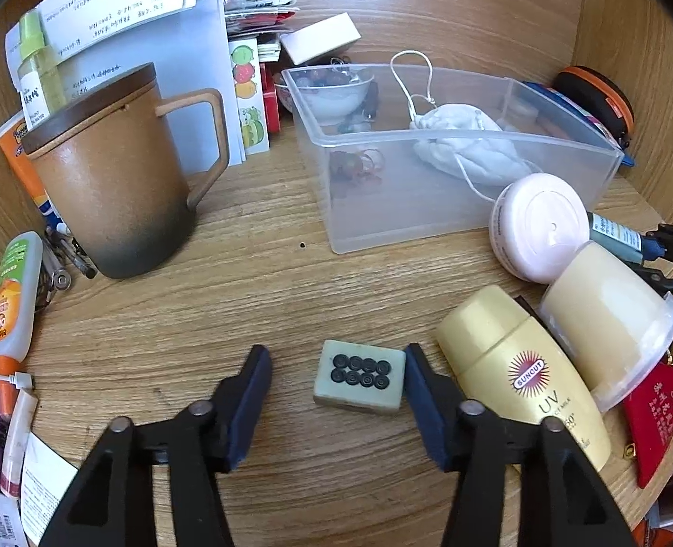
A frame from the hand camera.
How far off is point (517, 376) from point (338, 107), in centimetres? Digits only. 26.0
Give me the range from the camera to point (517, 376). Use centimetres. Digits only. 9.2
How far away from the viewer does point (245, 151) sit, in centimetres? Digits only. 24.1
